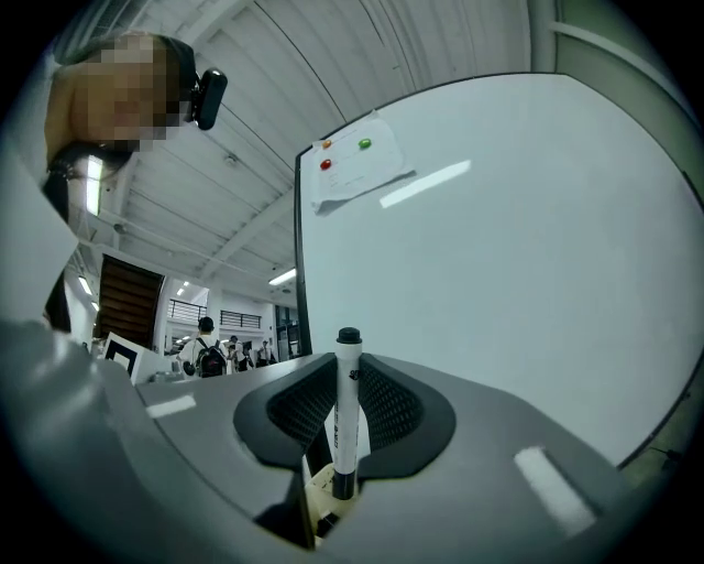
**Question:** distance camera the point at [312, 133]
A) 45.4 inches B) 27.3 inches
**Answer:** A

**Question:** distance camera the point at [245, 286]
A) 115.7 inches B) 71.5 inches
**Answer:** A

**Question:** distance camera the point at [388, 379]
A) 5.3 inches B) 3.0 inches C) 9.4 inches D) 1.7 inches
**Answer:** B

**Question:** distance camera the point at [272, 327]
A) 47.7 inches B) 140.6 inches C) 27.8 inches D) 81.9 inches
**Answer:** B

